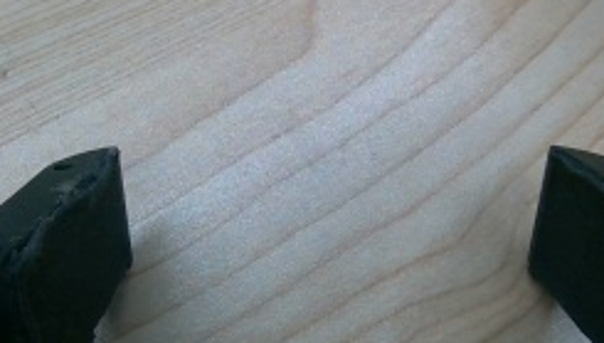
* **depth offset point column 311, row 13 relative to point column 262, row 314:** 32 millimeters
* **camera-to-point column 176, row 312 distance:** 94 millimeters
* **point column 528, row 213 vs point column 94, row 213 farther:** point column 528, row 213
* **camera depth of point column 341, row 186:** 107 millimeters
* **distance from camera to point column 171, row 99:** 115 millimeters
